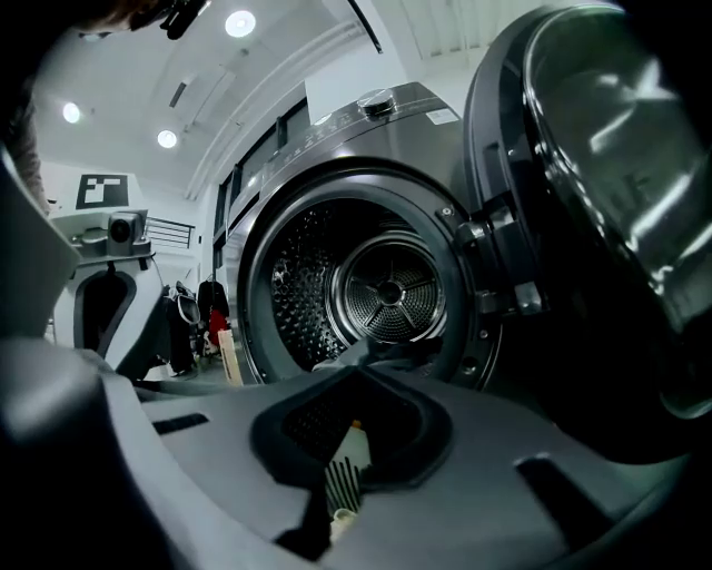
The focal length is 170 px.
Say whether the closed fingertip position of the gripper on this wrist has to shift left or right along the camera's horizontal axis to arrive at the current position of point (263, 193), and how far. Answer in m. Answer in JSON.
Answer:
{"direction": "left", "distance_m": 0.187}

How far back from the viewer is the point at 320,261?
69.5 centimetres

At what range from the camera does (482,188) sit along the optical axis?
0.353 feet

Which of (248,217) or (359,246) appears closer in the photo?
(248,217)

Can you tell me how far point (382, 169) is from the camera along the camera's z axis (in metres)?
0.210

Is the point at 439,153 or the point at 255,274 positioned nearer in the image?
the point at 439,153

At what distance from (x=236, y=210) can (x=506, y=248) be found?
544 mm

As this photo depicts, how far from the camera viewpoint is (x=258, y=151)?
9.532 ft

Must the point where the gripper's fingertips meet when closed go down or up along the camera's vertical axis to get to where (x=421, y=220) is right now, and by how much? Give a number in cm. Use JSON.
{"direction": "up", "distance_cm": 12.7}

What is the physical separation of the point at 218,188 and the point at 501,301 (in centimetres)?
568.5

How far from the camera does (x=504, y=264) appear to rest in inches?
4.06

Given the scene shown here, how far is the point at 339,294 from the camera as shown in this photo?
74.9cm

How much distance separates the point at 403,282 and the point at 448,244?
1.605 feet

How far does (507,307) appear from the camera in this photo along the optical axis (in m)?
0.114

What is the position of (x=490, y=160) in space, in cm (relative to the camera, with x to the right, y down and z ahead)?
(10.8, -9.8, 9.5)

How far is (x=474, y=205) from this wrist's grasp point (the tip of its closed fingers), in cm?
16.6

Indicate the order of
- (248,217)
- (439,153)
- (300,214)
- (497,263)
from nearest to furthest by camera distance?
1. (497,263)
2. (439,153)
3. (300,214)
4. (248,217)

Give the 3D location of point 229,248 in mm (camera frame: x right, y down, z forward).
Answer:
(-326, -87, 371)

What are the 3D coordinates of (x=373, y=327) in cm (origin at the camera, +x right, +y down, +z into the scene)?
(7.5, 19.5, 69.9)

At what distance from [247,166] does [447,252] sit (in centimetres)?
477.5

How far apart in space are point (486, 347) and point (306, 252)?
602mm

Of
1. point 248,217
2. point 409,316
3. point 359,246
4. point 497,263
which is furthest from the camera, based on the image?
point 359,246

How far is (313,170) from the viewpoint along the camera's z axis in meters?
0.248

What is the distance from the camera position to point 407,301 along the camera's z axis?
0.641 m

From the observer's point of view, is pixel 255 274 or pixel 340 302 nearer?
pixel 255 274

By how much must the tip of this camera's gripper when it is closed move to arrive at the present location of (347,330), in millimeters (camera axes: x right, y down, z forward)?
(-28, 158, 616)

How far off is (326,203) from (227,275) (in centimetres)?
32.3
